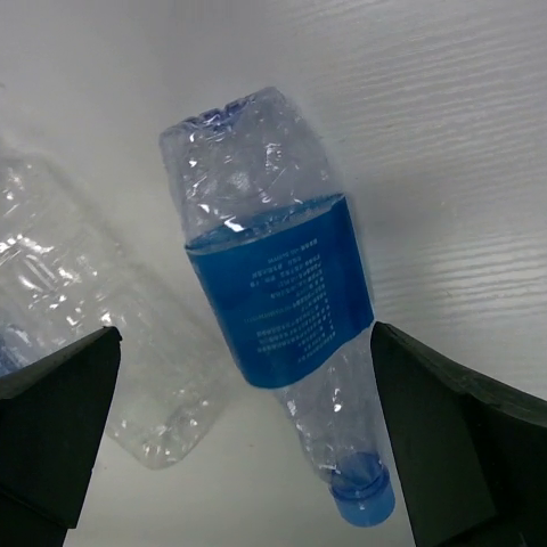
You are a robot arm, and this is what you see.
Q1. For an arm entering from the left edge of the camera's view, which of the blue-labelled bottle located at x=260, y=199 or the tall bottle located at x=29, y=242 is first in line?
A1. The tall bottle.

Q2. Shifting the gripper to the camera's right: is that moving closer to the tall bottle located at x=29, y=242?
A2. No.

